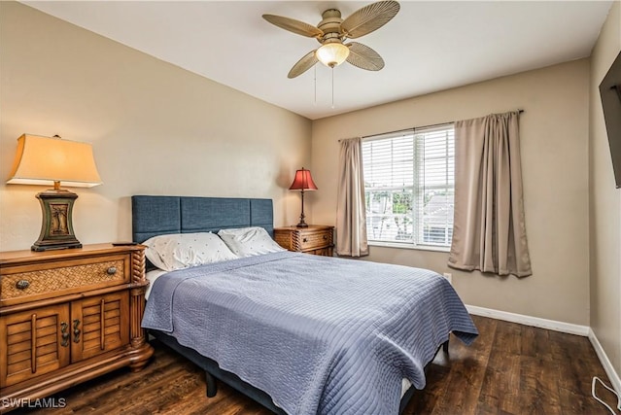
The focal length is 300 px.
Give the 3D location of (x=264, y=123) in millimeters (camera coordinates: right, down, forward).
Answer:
(-613, -1123, 3982)

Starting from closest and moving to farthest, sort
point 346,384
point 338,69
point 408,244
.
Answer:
point 346,384 → point 338,69 → point 408,244

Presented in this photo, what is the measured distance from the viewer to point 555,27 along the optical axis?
2317 mm

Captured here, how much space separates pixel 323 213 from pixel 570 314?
10.1 ft

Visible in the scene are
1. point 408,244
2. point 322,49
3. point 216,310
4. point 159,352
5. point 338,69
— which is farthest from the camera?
point 408,244

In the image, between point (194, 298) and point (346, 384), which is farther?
point (194, 298)

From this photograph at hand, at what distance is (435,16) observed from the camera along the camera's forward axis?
218 cm

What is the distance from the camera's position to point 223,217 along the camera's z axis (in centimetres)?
330

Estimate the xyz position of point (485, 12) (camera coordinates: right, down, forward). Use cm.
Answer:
(126, -141, 214)

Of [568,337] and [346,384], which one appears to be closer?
[346,384]

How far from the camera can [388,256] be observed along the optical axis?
4.00 m

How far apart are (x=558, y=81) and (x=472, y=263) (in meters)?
2.01

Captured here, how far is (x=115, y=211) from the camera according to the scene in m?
2.52

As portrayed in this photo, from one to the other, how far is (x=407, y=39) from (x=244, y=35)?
1351 millimetres

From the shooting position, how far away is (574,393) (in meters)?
1.91

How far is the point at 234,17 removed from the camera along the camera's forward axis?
86.7 inches

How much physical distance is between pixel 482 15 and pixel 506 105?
52.6 inches

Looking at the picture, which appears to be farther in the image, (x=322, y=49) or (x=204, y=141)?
(x=204, y=141)

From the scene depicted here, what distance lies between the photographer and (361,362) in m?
1.21

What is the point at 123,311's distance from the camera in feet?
7.04

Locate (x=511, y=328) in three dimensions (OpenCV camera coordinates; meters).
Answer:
(1.99, 1.20, 2.93)

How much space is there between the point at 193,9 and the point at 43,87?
4.10ft

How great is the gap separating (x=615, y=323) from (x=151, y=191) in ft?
12.4
